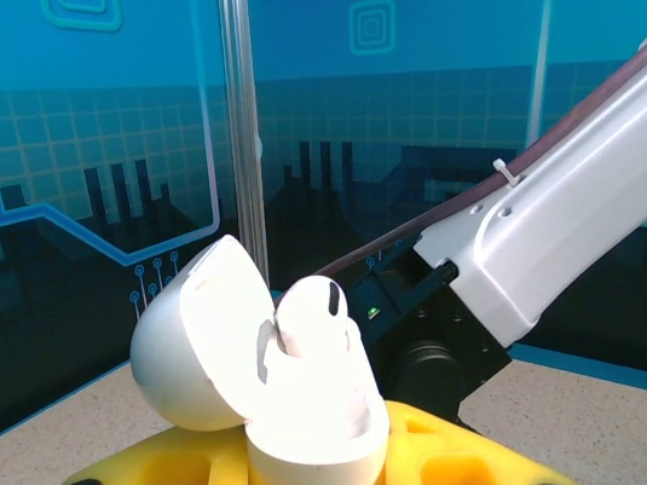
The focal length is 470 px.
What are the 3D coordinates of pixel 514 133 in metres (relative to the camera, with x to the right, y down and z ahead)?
(0.268, -0.153, 0.671)

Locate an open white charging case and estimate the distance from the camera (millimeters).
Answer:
[317, 446], 62 millimeters

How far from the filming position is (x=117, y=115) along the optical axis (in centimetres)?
68.4

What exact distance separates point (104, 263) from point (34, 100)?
0.24 metres

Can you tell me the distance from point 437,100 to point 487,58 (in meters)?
0.09

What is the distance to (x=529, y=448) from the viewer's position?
0.51 m

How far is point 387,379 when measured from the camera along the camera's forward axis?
21.4cm

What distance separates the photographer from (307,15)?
2.548ft

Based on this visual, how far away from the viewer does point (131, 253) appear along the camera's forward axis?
2.395ft

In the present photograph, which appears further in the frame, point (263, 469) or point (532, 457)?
point (532, 457)

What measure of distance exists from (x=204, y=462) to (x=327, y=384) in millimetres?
21

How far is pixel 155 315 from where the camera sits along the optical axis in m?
0.06

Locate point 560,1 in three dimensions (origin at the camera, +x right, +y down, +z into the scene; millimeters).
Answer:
(298, -302, 604)

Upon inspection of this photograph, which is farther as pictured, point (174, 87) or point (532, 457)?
point (174, 87)

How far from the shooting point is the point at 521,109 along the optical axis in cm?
65.7

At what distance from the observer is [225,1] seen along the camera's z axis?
2.649ft

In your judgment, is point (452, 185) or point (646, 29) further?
point (452, 185)

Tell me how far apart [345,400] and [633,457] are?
0.57 m
